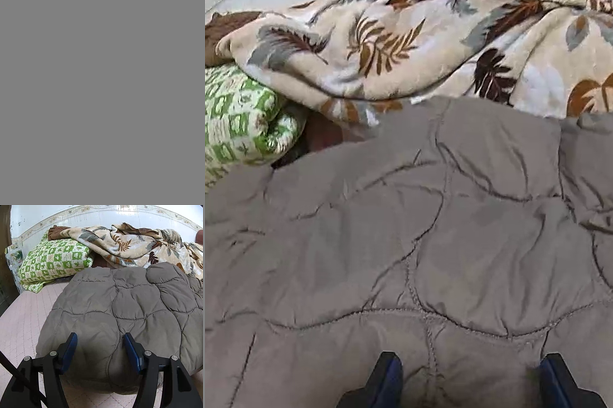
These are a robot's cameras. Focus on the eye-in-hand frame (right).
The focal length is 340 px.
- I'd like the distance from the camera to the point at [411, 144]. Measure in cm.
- About 22.0 cm.
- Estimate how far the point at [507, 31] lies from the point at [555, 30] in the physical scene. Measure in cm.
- The distance is about 6.4 cm.
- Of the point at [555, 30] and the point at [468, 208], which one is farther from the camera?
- That's the point at [555, 30].
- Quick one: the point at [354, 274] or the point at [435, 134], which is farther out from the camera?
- Farther: the point at [435, 134]
